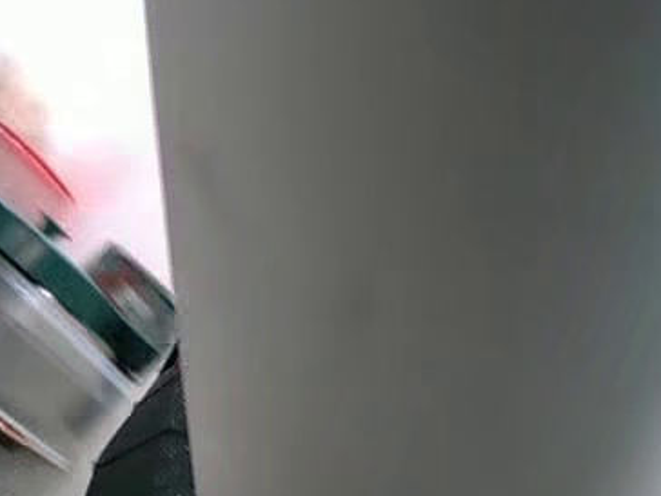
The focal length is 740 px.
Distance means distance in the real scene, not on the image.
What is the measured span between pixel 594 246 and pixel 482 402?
1.2 cm

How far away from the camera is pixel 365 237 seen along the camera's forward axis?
45 millimetres

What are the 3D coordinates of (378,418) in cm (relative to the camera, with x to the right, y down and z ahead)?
(0.3, 1.2, 5.0)

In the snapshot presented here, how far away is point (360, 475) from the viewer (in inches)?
2.07

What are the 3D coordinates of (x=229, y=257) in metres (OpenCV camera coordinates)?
(-0.007, 0.001, 0.051)

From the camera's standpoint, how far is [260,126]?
0.04 meters

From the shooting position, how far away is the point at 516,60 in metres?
0.04

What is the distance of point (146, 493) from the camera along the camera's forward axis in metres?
0.07

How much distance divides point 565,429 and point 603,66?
0.94 inches

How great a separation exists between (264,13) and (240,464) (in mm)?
34

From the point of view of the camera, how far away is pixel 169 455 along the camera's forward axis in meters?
0.07

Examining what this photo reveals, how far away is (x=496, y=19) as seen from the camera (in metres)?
0.04

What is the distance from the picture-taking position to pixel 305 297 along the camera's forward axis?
0.05 metres

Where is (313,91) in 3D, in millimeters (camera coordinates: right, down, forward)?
(-1, -9, 43)

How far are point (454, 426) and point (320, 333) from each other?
0.01 meters

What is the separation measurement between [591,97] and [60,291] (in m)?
0.86

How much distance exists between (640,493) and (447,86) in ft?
0.11

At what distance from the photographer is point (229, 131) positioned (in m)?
0.05
